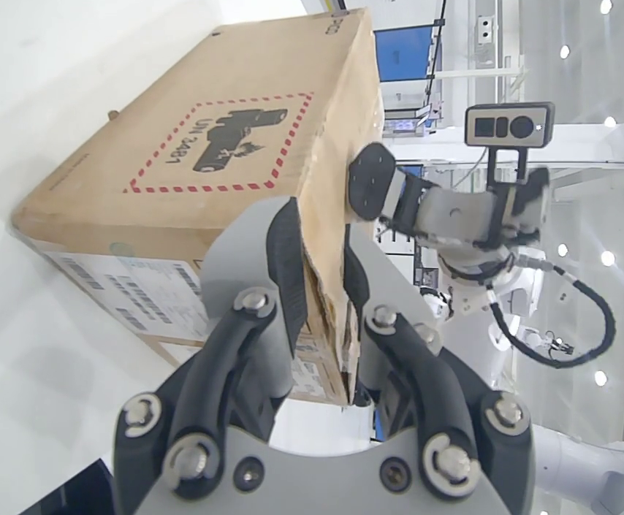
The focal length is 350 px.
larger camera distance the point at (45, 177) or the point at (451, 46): point at (451, 46)
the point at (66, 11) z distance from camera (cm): 20.1
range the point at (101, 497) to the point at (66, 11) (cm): 72.8
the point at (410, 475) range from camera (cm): 5.9
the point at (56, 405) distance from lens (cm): 22.3
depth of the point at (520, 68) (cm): 532.4
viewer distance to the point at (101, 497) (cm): 61.5
